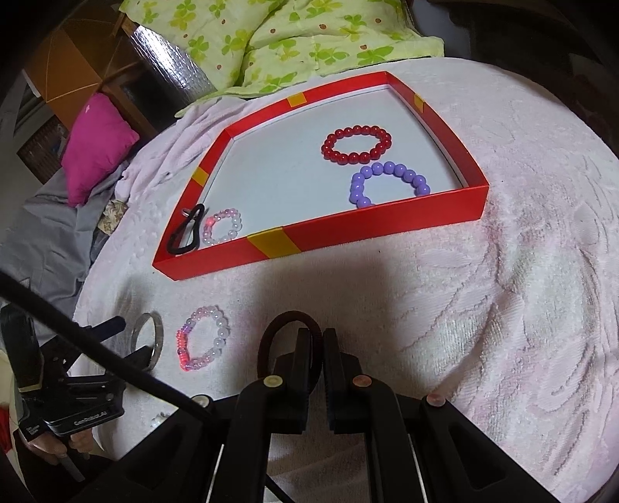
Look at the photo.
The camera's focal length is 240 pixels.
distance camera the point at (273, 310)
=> about 14.9 centimeters
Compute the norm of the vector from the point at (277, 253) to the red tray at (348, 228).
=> about 5.3 centimeters
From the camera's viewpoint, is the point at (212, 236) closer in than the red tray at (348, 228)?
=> no
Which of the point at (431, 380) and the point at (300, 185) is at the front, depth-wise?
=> the point at (431, 380)
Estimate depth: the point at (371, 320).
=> about 12.3 centimeters
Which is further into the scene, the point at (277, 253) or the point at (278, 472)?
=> the point at (277, 253)
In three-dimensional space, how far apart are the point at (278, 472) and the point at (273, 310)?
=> about 10.2 centimeters
